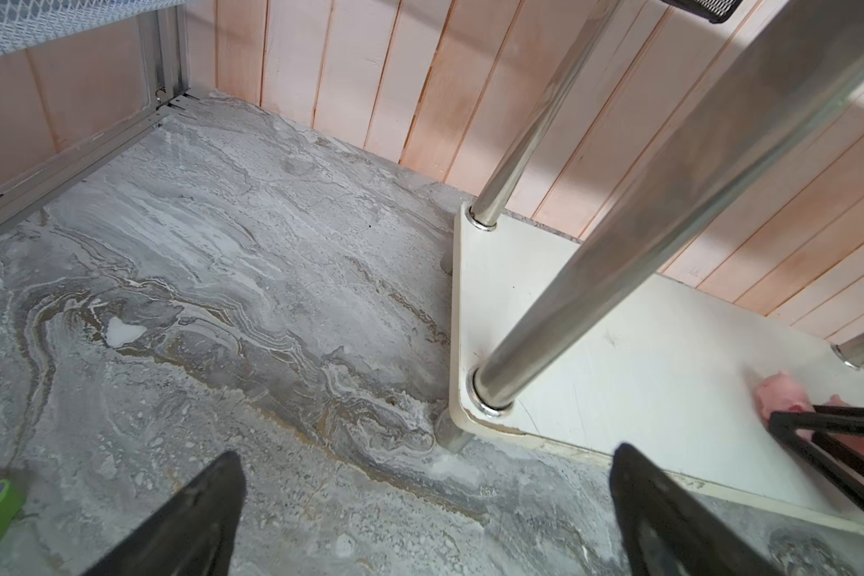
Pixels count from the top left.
Which way and how far, horizontally and vertically, to line the fingers up with the chrome leg @ (761, 115)?
a) right by 0.093 meters, then up by 0.074 meters
b) left by 0.093 meters, then down by 0.074 meters
c) right by 0.093 meters, then down by 0.074 meters
d) left by 0.093 meters, then up by 0.074 meters
Answer: a)
What is the projected distance from the fingertips to the chrome leg @ (761, 115) along the approach direction?
a) 0.094 meters
b) 0.045 meters
c) 0.194 meters
Answer: b)
